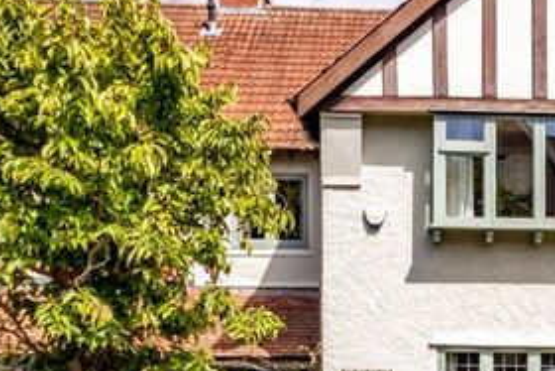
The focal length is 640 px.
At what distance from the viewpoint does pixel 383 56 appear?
9.98 metres

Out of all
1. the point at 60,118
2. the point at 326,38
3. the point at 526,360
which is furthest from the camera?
the point at 326,38

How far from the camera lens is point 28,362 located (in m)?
8.31

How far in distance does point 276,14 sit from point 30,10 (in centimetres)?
996

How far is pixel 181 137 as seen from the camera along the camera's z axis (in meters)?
7.56

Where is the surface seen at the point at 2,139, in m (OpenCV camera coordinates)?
(-2.72, -0.41, 7.53)

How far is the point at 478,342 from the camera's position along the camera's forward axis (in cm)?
927

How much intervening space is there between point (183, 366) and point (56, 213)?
2086mm

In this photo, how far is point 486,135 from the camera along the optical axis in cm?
946

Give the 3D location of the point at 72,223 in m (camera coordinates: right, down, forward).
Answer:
(-1.94, 0.41, 6.90)

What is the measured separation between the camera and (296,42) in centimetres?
1571

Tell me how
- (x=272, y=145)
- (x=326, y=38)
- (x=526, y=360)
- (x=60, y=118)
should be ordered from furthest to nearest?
(x=326, y=38) > (x=272, y=145) > (x=526, y=360) > (x=60, y=118)

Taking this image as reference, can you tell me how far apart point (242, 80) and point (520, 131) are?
677 cm

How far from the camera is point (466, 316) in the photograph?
9444 mm

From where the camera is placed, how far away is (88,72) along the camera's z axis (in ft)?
23.2

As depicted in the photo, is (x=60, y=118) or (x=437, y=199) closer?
(x=60, y=118)

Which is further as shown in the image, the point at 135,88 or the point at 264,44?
the point at 264,44

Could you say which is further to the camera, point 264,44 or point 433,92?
point 264,44

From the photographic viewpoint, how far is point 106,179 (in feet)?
22.8

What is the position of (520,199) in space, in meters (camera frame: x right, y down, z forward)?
(3.70, 0.17, 9.38)

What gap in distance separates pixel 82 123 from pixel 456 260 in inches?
219

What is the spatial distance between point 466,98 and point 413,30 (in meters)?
1.31

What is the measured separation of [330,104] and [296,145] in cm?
228
